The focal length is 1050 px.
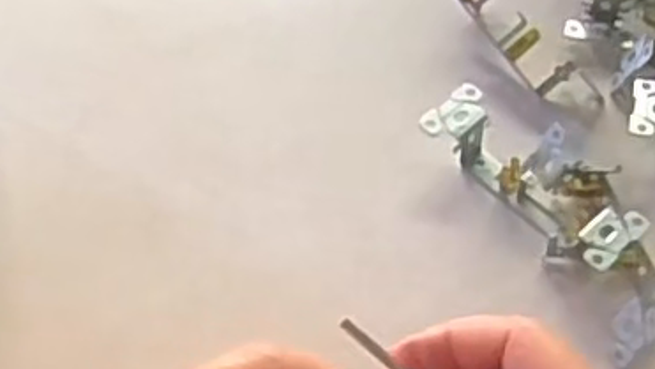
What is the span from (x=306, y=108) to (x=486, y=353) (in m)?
0.186

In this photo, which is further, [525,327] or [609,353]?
[609,353]

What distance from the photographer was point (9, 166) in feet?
1.587

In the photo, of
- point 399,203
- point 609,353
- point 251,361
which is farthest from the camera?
point 399,203

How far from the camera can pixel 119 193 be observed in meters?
0.471

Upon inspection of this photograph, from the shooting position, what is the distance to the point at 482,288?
43.6 centimetres

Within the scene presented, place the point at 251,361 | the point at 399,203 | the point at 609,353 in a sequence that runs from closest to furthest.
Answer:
the point at 251,361 → the point at 609,353 → the point at 399,203

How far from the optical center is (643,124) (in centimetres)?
45.3

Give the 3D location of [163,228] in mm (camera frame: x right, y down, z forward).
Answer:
(-70, 19, 461)

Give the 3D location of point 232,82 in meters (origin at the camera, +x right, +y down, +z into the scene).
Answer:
(-0.044, -0.048, 0.509)

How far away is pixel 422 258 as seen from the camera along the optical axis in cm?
44.6

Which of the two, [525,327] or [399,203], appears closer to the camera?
[525,327]

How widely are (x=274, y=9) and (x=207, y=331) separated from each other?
179 mm

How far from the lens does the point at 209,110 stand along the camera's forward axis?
1.643 feet

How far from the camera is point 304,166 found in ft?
1.572

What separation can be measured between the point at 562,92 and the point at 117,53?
0.213m

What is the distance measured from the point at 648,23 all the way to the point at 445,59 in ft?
0.333

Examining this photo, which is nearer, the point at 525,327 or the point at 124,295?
the point at 525,327

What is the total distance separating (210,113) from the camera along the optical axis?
1.637 feet

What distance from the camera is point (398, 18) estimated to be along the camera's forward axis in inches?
20.56

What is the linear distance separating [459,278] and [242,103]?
138 millimetres

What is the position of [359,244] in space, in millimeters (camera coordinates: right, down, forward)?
(14, 26, 452)

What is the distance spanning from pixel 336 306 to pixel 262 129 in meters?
0.101
